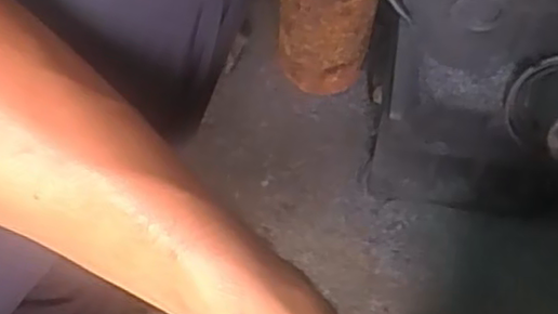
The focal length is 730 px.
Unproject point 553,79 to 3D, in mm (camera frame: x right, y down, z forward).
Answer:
(228, -64, 590)

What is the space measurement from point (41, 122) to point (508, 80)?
0.448m

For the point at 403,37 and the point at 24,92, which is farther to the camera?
the point at 403,37

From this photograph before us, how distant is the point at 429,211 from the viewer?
0.723m

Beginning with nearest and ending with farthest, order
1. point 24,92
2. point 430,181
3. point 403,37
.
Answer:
point 24,92
point 403,37
point 430,181

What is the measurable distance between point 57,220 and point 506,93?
0.440 metres

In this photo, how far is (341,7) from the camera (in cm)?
65.4

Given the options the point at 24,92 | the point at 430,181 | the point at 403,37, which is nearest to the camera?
the point at 24,92

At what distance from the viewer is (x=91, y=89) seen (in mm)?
305

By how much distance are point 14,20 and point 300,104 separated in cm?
50.5

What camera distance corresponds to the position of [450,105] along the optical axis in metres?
0.637

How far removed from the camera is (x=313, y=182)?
0.734m

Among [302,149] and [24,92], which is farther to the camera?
[302,149]

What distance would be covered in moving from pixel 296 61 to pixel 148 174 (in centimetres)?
48.2

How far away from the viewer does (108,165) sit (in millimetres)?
288

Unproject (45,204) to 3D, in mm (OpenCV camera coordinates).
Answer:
(-89, 18, 290)

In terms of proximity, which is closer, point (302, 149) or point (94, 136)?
point (94, 136)

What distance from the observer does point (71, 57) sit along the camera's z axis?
310 mm

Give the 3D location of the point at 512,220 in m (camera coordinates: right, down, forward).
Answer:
(0.233, 0.063, 0.718)

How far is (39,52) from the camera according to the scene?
29.6cm

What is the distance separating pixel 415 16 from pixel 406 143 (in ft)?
0.444

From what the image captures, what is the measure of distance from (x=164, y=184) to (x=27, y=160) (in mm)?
52

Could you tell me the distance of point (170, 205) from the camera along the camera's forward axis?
0.944 feet
